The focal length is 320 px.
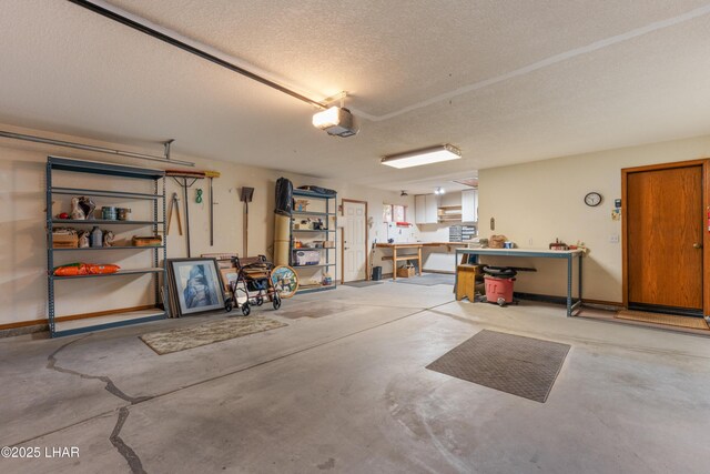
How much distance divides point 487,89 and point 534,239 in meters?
3.87

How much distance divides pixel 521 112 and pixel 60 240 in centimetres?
576

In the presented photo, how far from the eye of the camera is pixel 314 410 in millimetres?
2209

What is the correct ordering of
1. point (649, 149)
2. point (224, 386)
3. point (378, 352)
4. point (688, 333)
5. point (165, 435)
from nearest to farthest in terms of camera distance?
point (165, 435) < point (224, 386) < point (378, 352) < point (688, 333) < point (649, 149)

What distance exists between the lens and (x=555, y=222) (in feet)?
18.7

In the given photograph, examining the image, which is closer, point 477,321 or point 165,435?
point 165,435

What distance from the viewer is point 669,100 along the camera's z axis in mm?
3244

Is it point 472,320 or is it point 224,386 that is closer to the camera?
point 224,386

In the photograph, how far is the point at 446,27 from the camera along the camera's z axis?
2.11 metres

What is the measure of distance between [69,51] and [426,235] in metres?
9.65

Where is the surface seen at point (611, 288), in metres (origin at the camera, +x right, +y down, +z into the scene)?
(4.12, 0.82, 5.14)

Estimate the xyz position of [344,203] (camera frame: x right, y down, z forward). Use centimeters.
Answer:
(-27, -87, 834)

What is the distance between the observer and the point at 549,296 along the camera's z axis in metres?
5.77

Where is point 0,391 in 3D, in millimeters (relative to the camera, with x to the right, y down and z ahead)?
(-2779, 1209, 2514)

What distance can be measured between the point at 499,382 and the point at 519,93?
2.64 metres

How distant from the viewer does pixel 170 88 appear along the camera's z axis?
9.85 ft

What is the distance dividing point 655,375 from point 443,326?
2.05m

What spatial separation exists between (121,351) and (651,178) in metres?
7.42

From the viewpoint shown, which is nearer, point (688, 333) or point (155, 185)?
point (688, 333)

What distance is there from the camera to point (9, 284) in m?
3.98

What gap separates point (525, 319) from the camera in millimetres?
4652

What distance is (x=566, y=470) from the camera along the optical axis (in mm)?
1643

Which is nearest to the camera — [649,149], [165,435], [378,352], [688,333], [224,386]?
[165,435]
